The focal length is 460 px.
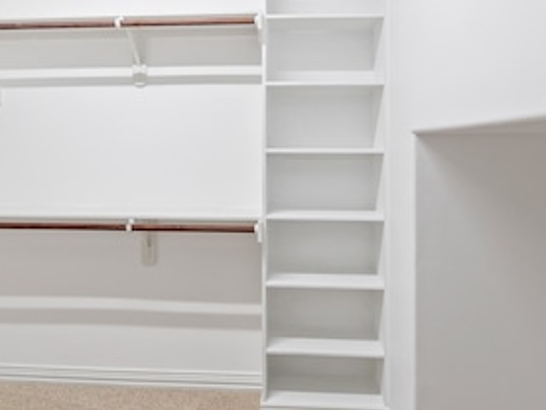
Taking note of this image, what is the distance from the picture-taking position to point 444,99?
4.16 feet

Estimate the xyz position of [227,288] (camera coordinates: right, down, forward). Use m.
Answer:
(-0.23, 0.39, 2.27)

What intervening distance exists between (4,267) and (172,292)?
87 centimetres

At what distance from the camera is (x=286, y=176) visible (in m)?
2.19

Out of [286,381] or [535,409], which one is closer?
[535,409]

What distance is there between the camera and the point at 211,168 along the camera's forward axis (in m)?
2.21

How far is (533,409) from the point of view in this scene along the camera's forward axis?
61.2 inches

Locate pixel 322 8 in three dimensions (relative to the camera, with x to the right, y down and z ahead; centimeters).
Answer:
(23, -95, 211)

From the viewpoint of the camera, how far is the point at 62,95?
2.20 m

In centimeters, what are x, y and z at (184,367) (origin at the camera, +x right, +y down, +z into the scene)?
(-44, 77, 230)

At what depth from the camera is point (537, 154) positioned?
146 cm

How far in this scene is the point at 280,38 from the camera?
2.13m

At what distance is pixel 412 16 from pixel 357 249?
108 centimetres

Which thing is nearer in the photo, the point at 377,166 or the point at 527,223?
the point at 527,223

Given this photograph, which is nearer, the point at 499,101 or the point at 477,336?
the point at 499,101

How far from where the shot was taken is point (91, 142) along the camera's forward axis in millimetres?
2220

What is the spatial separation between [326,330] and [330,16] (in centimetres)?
143

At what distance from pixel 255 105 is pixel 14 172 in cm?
126

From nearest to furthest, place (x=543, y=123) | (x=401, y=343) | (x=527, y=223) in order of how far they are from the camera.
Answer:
(x=543, y=123), (x=527, y=223), (x=401, y=343)

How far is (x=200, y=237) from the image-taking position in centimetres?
225

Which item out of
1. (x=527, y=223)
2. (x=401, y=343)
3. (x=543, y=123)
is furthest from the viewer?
(x=401, y=343)

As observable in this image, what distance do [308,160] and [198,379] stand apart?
1180 mm

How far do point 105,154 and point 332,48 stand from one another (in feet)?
4.02
